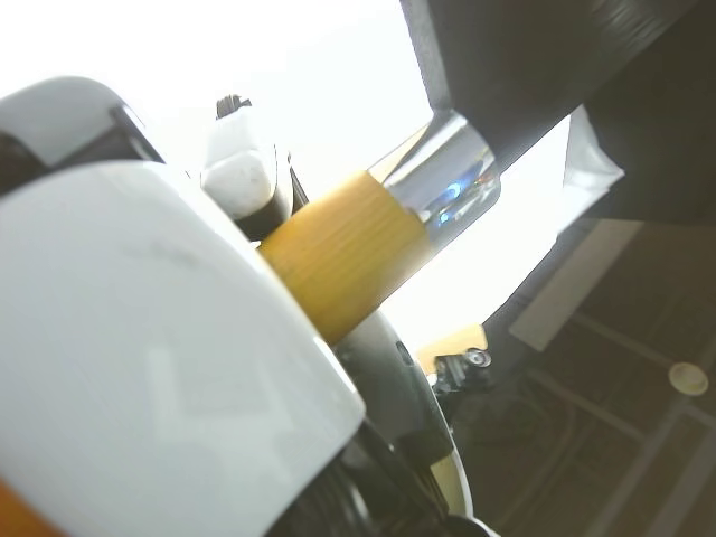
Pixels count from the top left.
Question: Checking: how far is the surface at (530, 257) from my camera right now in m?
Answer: 0.68 meters

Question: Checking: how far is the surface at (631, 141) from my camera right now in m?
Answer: 0.58 meters

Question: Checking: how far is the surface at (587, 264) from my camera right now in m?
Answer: 2.08 meters

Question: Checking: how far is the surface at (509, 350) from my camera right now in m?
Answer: 2.14 meters

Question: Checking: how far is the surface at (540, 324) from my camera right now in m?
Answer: 2.09 meters

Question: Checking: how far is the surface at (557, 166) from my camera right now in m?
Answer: 0.56 meters

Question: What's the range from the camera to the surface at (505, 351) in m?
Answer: 2.14 meters

